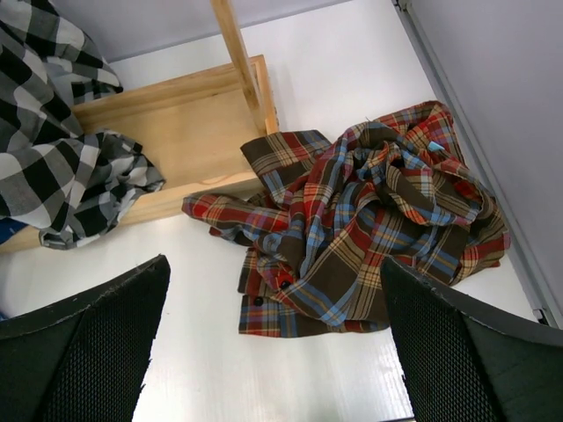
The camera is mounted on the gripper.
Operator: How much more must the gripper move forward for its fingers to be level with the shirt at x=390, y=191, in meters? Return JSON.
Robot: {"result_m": 0.185}
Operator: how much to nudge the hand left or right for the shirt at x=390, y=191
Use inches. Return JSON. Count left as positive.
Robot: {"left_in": -4.9}
